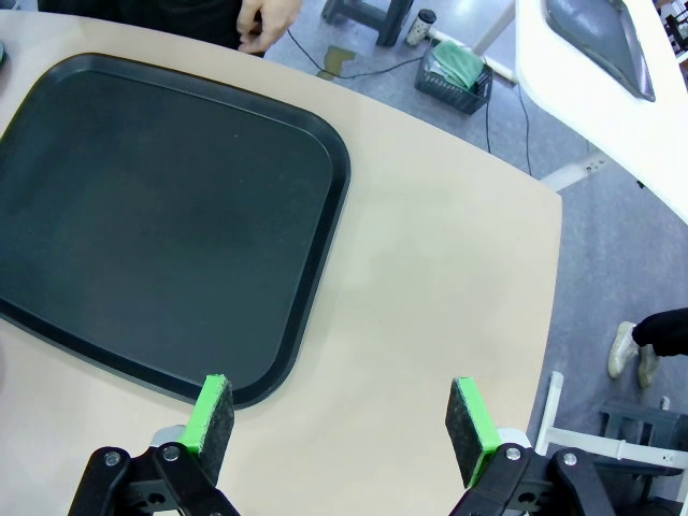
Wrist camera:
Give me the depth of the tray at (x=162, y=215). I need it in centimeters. I'd say 29.6cm.
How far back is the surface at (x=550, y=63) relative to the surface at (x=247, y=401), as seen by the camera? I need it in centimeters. Depth difference is 18.9cm.
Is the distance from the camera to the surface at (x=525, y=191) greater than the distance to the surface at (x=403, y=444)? yes
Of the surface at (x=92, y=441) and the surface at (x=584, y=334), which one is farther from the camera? I'd go with the surface at (x=584, y=334).
